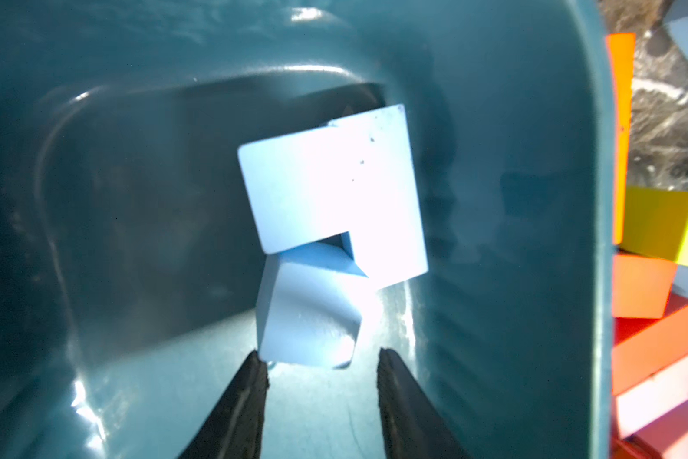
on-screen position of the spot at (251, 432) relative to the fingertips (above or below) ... below
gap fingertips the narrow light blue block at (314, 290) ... 2.7 cm
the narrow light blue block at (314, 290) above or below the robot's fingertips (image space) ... above
